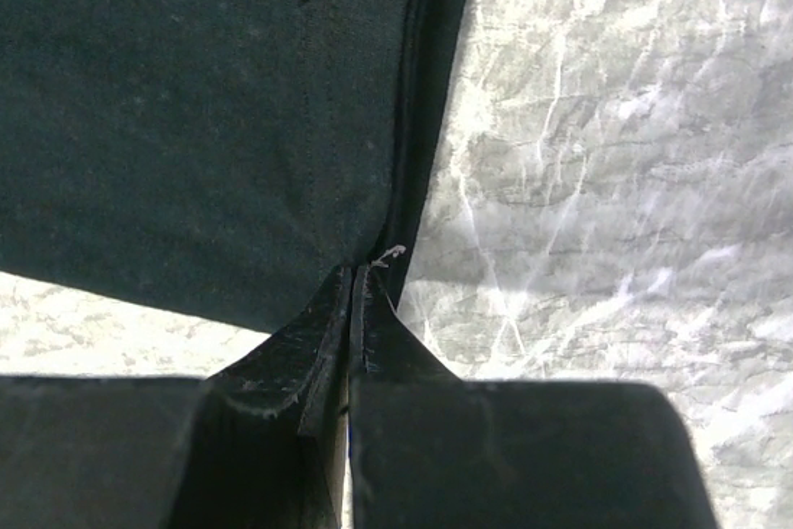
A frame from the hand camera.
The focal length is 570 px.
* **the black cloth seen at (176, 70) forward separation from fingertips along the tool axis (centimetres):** 2.9
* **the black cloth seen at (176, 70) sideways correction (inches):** left: 1.6
